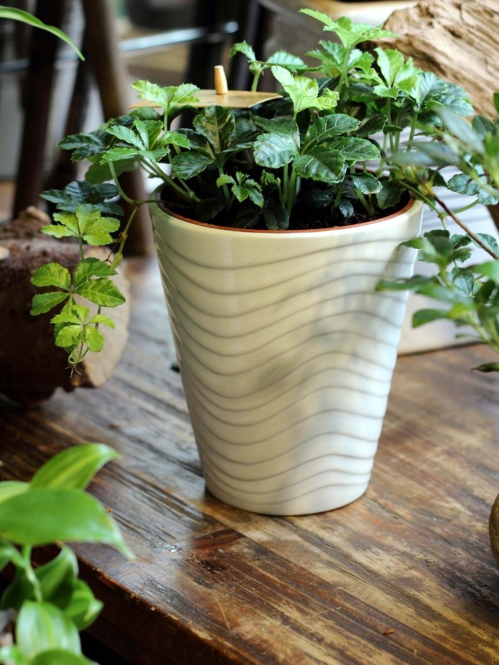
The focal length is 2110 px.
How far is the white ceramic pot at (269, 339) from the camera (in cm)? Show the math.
Edge pixels: (285, 231), (285, 516)
Physical size ≈ 15.2 cm
Size in pixels = 516 - 231 = 285 px
Depth = focal length · physical size / size in pixels = 2110 · 15.2 / 285 = 112.5 cm
